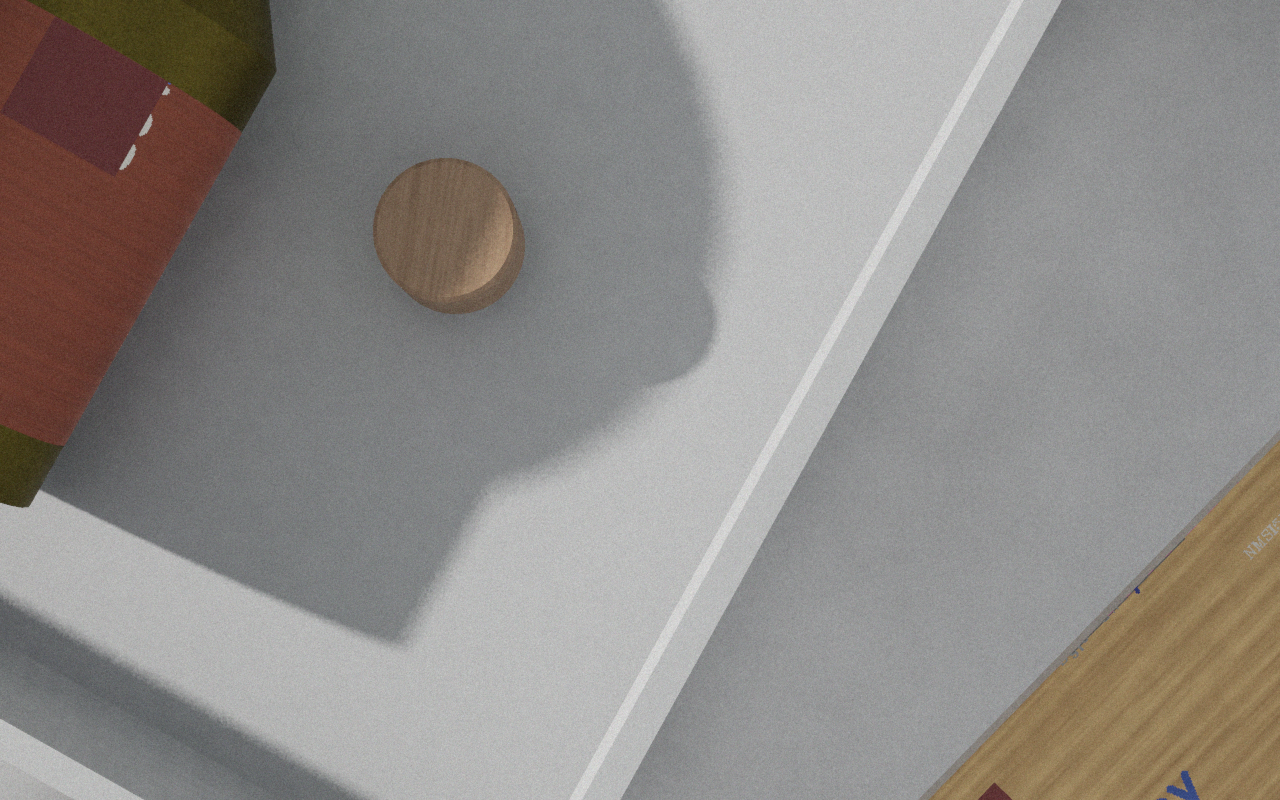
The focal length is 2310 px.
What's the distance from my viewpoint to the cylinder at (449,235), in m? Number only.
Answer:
0.493
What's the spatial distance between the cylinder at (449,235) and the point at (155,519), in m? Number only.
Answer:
0.096
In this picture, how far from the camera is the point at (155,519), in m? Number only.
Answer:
0.520
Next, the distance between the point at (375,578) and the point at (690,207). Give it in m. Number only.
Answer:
0.110
